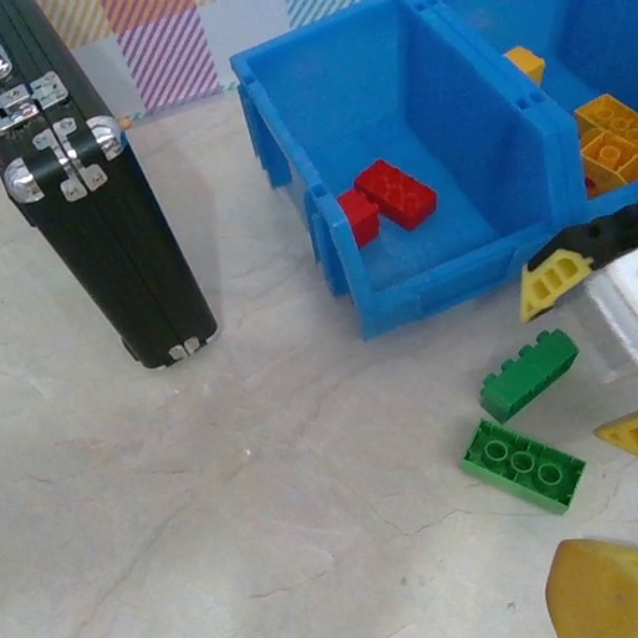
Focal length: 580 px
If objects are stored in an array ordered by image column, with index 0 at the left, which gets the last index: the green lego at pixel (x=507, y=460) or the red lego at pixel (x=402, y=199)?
the green lego
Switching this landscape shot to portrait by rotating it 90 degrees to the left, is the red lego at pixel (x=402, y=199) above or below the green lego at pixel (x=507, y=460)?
below
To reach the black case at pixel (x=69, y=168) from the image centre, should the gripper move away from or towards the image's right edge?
away from
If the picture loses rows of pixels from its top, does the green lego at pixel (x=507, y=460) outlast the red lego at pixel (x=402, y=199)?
yes
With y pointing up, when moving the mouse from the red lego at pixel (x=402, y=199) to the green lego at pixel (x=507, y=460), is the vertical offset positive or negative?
negative
